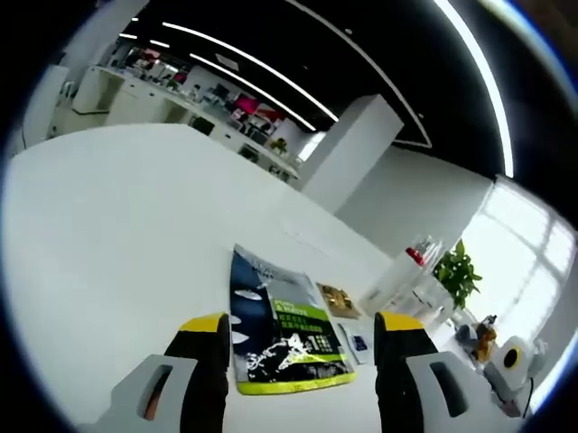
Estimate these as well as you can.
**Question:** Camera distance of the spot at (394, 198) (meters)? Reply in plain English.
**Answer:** Depth: 3.00 m.

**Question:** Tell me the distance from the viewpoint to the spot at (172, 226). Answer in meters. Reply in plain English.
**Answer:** It's 0.17 m away.

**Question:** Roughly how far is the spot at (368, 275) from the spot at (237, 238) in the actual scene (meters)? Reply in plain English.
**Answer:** approx 0.40 m

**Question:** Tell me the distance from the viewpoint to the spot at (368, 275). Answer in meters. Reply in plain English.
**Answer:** About 0.50 m.

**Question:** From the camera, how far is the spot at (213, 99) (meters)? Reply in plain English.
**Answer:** Somewhere near 3.93 m.

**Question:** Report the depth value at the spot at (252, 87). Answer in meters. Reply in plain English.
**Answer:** Depth: 4.27 m.

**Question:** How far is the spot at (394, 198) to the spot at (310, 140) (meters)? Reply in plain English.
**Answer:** Estimated: 3.26 m.

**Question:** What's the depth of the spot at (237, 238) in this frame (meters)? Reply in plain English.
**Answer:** It's about 0.24 m away.

